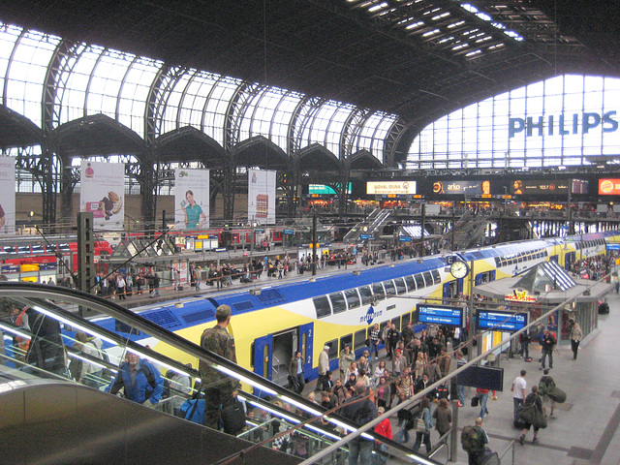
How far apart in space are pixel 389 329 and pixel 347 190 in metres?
50.4

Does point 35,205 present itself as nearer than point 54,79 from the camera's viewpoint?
No

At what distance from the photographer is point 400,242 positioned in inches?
1881

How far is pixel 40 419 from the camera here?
3.69 metres

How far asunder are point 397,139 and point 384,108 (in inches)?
450

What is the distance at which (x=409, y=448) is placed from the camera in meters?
5.45

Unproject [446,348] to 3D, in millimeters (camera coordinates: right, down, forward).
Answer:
(4620, 3930, 17422)

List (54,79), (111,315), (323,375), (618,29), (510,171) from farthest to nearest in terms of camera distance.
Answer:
(510,171) > (54,79) > (618,29) > (323,375) > (111,315)

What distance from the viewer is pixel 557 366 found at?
8672 mm

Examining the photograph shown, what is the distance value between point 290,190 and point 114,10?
1109 inches

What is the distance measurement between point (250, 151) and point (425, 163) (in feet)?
100

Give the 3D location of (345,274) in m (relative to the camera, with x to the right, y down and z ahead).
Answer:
(1.23, 1.47, 17.89)

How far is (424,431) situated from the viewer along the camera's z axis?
6227 mm

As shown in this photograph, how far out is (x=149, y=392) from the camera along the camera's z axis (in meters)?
4.74

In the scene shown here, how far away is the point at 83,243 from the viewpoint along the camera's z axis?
12.8m

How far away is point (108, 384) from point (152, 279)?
733 inches

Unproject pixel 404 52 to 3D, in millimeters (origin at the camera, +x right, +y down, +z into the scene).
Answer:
(8995, -17113, 48875)

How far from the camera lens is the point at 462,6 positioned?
40875 mm

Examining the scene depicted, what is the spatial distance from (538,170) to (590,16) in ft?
145

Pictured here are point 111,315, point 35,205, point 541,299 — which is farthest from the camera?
point 35,205

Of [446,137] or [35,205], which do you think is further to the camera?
[446,137]

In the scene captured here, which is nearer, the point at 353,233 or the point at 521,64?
the point at 353,233

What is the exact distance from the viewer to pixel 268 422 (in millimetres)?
5770
